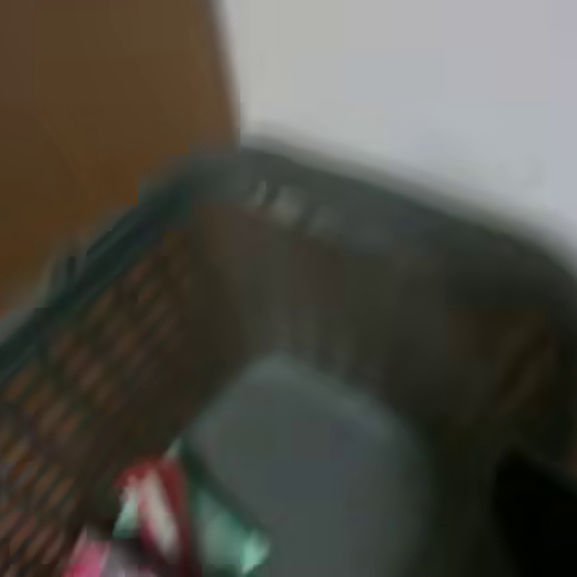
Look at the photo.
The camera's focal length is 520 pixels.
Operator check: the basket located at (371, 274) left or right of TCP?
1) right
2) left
1) right
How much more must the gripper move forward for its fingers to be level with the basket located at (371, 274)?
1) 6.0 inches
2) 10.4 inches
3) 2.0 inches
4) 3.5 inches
2) 10.4 inches
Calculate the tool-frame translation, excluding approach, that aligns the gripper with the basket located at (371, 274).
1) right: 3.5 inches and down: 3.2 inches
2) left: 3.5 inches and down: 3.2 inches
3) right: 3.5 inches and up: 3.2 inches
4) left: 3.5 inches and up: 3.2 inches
1) right: 3.5 inches and down: 3.2 inches
